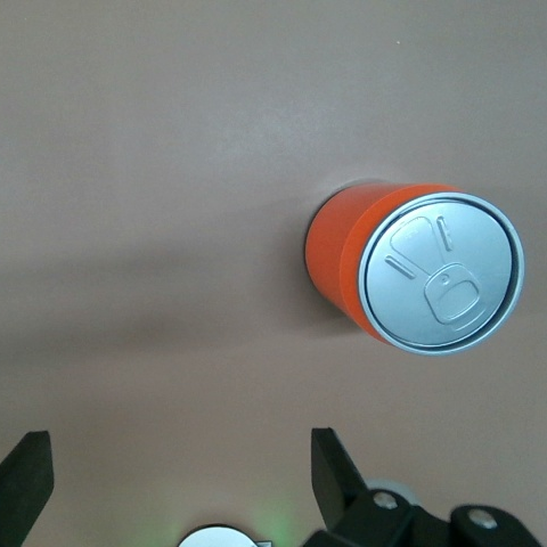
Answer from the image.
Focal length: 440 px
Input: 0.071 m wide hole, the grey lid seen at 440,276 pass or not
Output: no
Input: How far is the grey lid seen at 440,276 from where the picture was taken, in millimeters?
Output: 440 mm
